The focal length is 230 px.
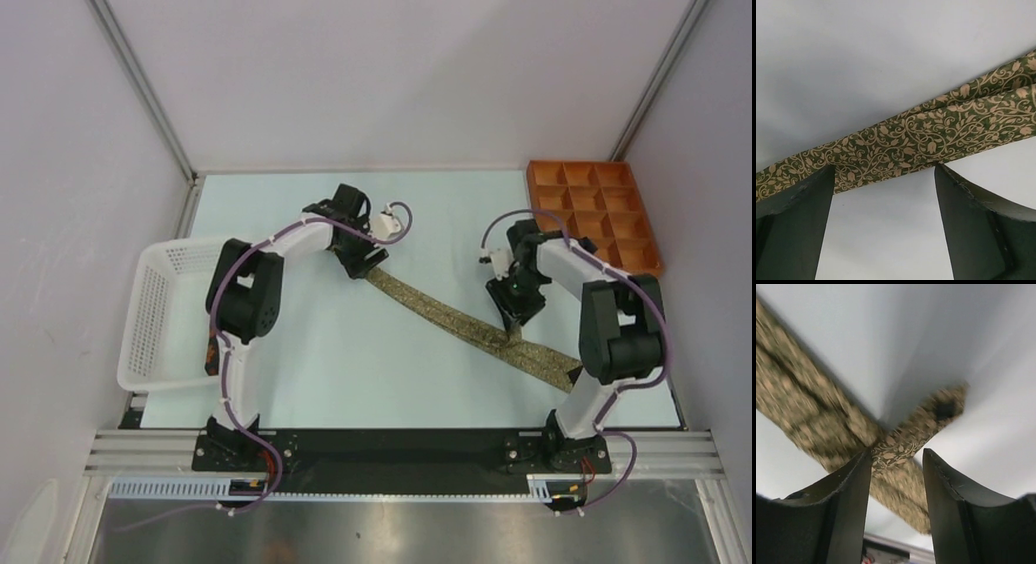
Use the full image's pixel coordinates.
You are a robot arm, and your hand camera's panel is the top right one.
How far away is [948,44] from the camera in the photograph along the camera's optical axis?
12.6cm

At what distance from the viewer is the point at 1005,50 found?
0.125 metres

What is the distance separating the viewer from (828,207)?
0.129 metres

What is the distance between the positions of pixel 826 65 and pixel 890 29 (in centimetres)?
4.4

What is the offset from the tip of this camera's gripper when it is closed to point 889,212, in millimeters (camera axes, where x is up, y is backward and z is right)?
(-39, -25, 4)

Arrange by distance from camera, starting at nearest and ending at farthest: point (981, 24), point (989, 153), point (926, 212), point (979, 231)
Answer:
point (979, 231) → point (981, 24) → point (989, 153) → point (926, 212)

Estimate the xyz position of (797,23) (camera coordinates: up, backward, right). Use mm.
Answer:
(68, -128, -57)

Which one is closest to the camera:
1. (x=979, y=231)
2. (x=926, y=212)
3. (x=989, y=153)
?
(x=979, y=231)

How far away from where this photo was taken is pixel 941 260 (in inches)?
7.37

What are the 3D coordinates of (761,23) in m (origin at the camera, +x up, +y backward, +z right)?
(0.069, -0.129, -0.080)

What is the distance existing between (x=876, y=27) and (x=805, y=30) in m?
0.043

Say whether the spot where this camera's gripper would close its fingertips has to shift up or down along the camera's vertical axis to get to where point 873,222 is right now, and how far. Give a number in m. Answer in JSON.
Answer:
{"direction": "down", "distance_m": 0.049}

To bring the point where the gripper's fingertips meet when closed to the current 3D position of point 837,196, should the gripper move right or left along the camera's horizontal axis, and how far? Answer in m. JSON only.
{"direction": "left", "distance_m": 0.036}

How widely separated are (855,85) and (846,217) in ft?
0.347

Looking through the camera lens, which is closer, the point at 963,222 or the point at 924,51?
the point at 963,222

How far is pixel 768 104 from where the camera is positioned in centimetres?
14.8

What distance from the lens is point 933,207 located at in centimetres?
16.8

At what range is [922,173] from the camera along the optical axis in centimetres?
15.9

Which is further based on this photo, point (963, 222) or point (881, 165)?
point (881, 165)

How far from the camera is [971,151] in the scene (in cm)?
14.1

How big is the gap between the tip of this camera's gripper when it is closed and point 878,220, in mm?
55

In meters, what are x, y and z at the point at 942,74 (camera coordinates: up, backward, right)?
(0.038, -0.133, 0.027)

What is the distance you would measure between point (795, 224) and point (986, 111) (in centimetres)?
10.7

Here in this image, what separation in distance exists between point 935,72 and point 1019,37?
47 mm

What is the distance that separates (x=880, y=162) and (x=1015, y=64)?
0.318 ft

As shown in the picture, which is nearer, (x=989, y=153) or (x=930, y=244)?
(x=989, y=153)

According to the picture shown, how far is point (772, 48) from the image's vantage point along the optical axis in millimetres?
134
